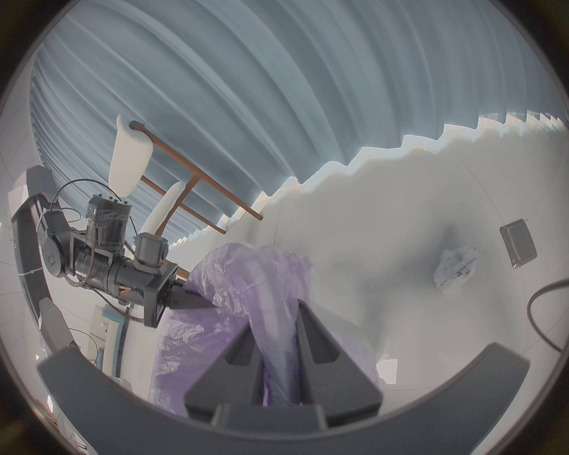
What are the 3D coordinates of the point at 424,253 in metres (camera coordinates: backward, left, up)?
(-0.308, -0.362, -0.067)

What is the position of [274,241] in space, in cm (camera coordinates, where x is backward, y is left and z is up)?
(-67.5, 4.0, -5.9)

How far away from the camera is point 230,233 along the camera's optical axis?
3.138 feet

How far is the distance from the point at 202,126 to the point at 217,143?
0.096 m

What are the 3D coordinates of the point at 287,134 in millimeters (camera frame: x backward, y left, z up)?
(-551, -13, 370)

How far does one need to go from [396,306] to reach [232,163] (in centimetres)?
87.9

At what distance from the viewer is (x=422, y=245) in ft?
1.047

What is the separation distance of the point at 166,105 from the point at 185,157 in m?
0.266

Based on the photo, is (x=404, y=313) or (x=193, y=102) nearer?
(x=404, y=313)

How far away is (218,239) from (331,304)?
0.863 m

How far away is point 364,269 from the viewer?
0.391m

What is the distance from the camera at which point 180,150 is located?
59.7 cm

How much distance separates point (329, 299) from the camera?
0.405 meters

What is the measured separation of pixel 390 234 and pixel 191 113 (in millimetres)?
828

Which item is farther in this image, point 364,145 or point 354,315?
point 364,145

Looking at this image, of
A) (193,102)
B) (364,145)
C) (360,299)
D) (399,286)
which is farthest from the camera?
(364,145)

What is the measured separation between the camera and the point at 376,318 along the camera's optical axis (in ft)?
1.006

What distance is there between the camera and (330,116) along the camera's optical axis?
1.487ft

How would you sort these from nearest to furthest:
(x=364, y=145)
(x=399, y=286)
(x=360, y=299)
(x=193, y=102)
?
(x=399, y=286)
(x=360, y=299)
(x=193, y=102)
(x=364, y=145)

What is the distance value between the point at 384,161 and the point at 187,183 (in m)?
0.825

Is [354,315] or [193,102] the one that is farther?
[193,102]

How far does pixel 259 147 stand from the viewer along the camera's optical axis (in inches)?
26.05

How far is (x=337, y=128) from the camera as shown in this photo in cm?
49.1
